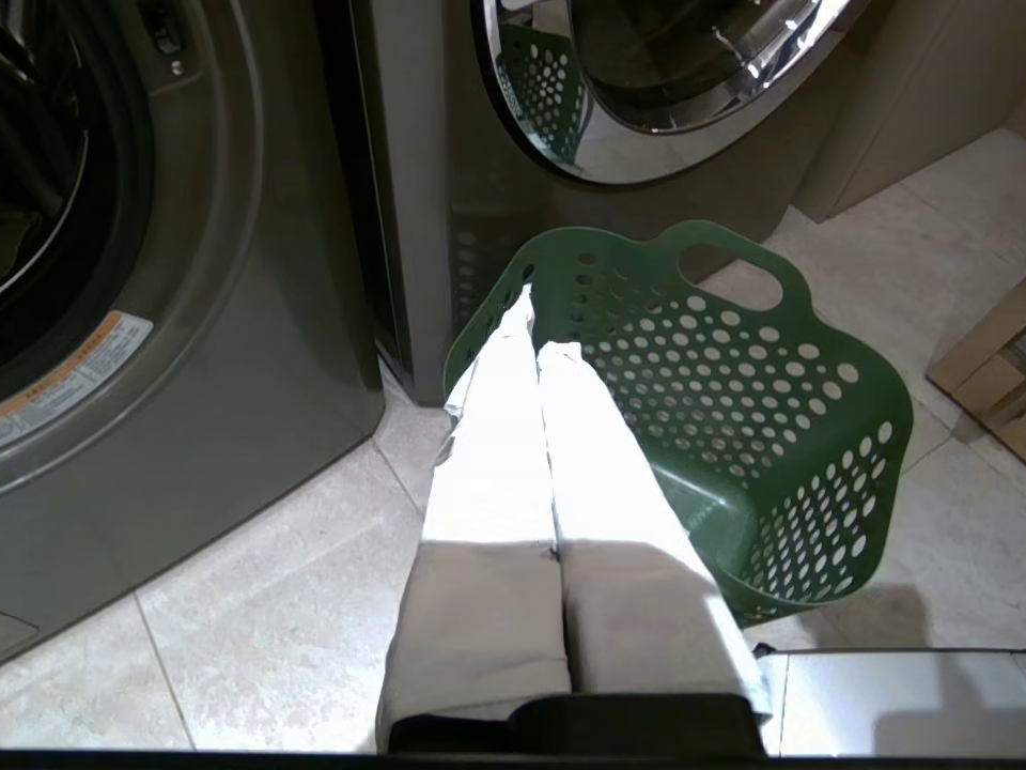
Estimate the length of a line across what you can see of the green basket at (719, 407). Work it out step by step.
Real size ≈ 40.3 cm
Endpoints: (521, 249), (885, 539)
Size in the image = sqrt((885 - 521)^2 + (539 - 249)^2) = 465 px
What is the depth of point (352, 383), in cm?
77.9
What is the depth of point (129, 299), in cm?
55.0
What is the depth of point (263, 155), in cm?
50.5
